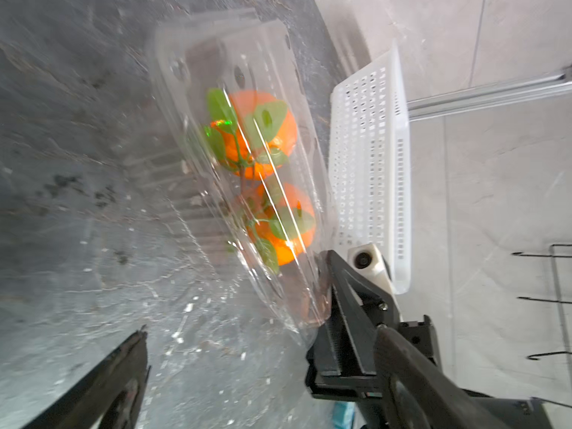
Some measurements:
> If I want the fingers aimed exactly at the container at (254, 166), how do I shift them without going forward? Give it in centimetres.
0.5 cm left and 4.0 cm up should do it.
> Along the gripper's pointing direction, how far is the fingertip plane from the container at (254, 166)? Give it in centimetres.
Roughly 8.4 cm.
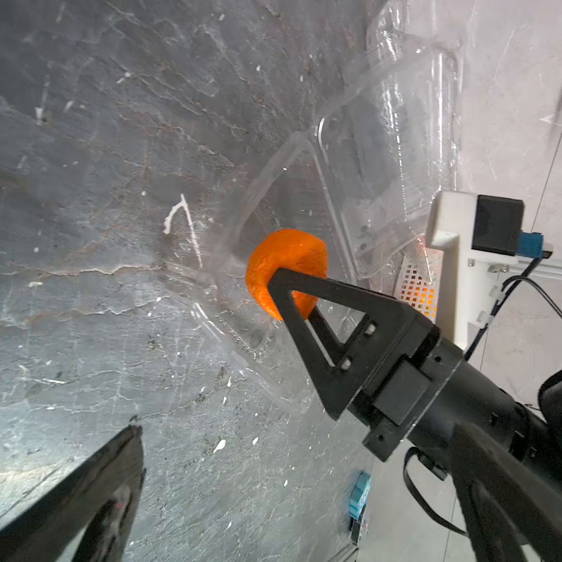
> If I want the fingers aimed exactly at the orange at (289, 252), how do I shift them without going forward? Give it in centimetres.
0.6 cm left and 1.0 cm up should do it.
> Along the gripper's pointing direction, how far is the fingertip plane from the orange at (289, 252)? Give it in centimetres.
Roughly 11.3 cm.
